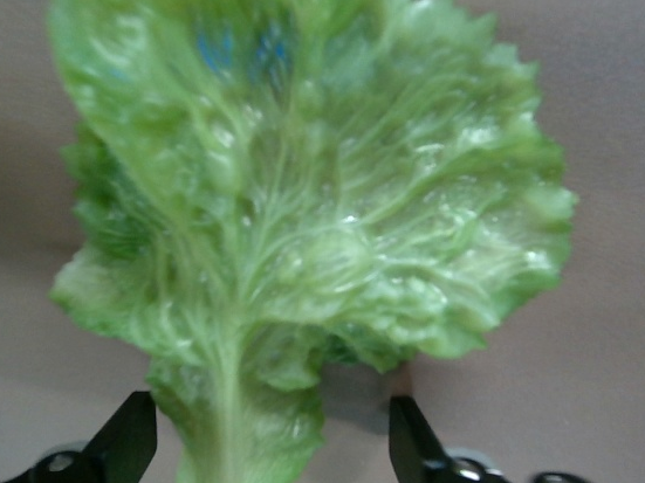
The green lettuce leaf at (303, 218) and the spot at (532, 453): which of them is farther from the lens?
the spot at (532, 453)
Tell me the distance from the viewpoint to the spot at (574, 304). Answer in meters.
around 0.12 meters
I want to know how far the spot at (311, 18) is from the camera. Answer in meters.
around 0.09 meters
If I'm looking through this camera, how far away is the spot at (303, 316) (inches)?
around 4 inches
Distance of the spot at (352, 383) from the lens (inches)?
around 6 inches
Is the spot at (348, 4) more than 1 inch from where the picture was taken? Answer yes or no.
yes
